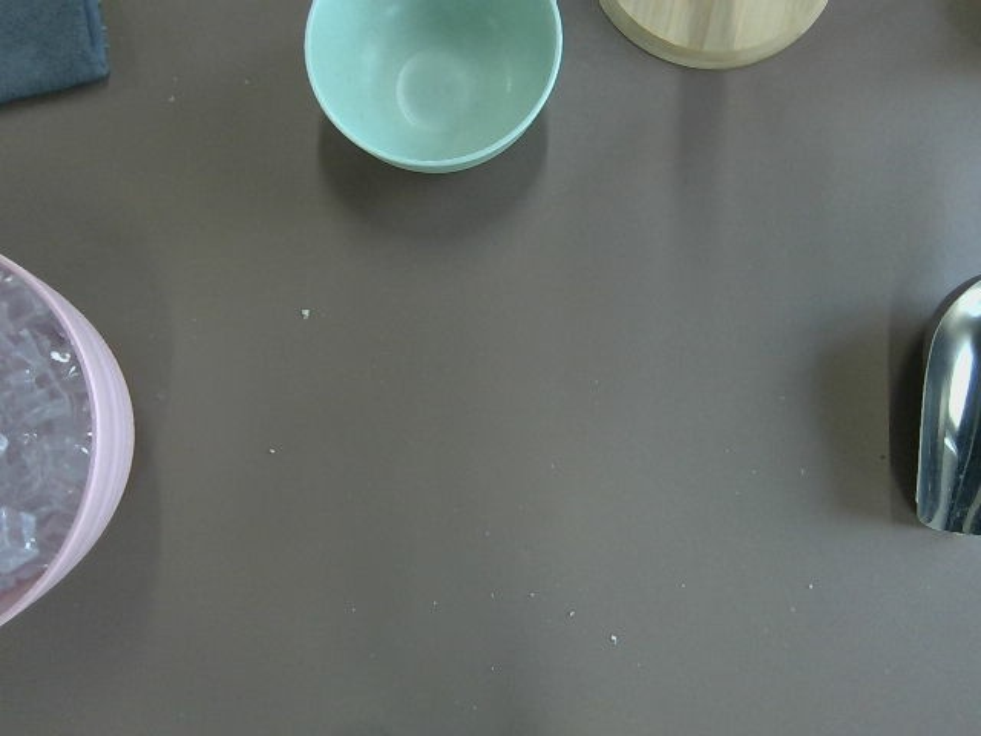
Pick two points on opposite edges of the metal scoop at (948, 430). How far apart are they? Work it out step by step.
Actual size ≈ 12.3 cm
Edges: (948, 307), (948, 531)
Apparent size = 531 − 307 = 224 px
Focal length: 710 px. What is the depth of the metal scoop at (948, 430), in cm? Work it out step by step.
Depth = focal length × actual size ÷ apparent size = 710 × 12.3 ÷ 224 = 39.0 cm
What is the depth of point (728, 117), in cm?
41.7
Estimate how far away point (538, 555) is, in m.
0.402
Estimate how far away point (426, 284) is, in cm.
41.6
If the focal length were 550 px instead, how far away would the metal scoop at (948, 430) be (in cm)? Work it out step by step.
Depth = focal length × actual size ÷ apparent size = 550 × 12.3 ÷ 224 = 30.2 cm
